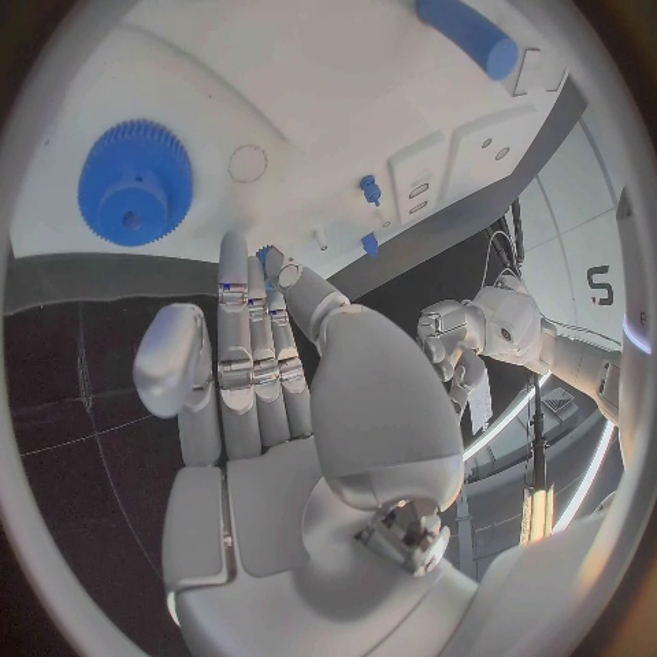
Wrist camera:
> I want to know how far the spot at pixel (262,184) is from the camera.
102 mm
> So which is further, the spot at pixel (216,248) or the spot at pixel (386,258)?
the spot at pixel (386,258)
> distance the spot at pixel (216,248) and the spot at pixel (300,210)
75 mm
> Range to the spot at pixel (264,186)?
105 mm
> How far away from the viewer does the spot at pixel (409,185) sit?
149 mm
